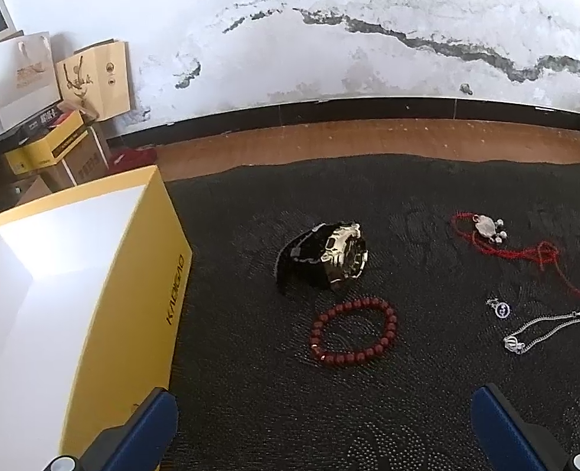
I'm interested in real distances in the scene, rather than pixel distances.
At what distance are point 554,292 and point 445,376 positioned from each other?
14.8 cm

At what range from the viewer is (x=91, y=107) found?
134.9cm

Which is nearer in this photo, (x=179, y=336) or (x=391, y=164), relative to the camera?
(x=179, y=336)

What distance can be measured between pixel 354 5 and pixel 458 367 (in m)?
1.459

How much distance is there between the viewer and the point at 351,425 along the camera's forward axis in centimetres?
21.9

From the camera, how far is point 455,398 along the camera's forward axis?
0.721ft

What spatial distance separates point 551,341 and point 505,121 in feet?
5.396

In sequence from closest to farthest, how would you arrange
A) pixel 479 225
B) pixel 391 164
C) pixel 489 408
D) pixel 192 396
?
1. pixel 489 408
2. pixel 192 396
3. pixel 479 225
4. pixel 391 164

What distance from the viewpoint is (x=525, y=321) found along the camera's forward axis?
0.831ft

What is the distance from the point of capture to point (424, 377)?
0.236 m

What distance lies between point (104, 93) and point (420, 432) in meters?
1.627

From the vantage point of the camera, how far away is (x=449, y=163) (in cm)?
44.3

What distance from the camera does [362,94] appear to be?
1.504 meters

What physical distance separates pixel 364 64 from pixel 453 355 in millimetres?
1446

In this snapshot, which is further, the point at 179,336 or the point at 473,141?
the point at 473,141

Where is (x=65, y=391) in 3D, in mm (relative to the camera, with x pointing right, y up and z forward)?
(-208, -132, 262)

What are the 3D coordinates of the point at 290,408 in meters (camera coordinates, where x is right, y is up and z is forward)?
(-0.001, -0.122, 0.236)

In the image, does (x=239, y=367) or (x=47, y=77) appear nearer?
(x=239, y=367)

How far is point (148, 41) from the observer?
1.349 m

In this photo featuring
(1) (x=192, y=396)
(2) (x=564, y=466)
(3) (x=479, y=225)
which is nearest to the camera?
(2) (x=564, y=466)

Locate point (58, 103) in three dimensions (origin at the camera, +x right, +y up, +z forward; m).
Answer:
(-1.041, 0.628, 1.318)

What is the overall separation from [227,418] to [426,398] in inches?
5.72

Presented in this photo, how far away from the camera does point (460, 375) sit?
0.232 metres
